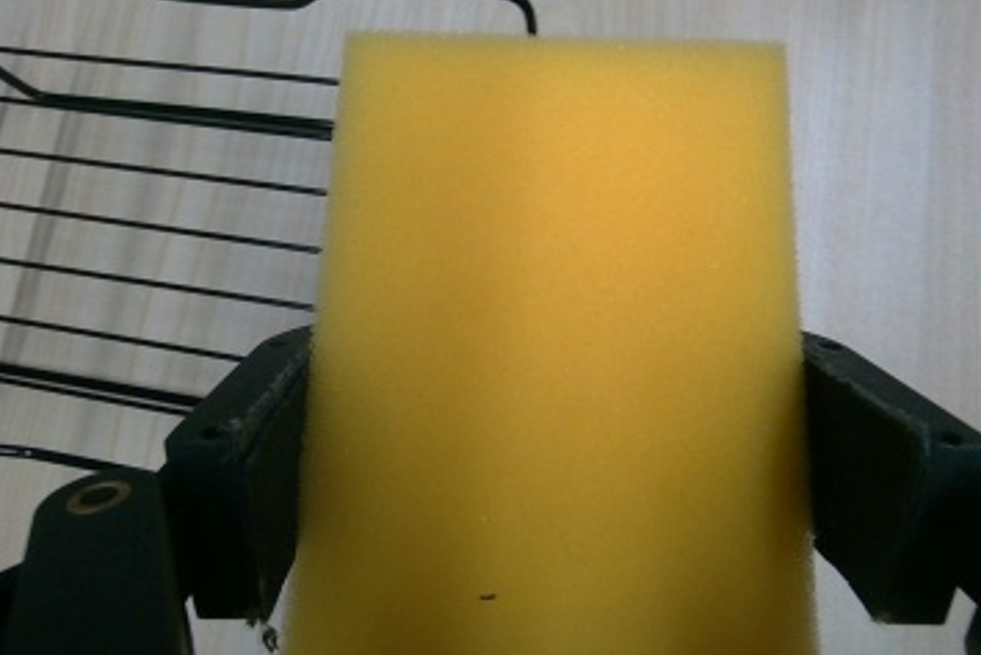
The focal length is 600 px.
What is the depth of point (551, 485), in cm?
7.8
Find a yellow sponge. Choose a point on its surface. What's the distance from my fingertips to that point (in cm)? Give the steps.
Where the fingertips would meet: pixel (543, 363), depth ≈ 11.4 cm
Yellow sponge: pixel (554, 501), depth ≈ 7.7 cm
Ahead = object depth - fingertip depth = 7.7 - 11.4 = -3.7 cm
Right of the fingertips ≈ -0.2 cm
Down from the fingertips ≈ 1.5 cm
Straight-line distance = √(ahead² + right² + down²) = √((-3.7)² + (-0.2)² + 1.5²) = 4.0 cm
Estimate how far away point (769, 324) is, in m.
0.083
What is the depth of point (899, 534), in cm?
6.8
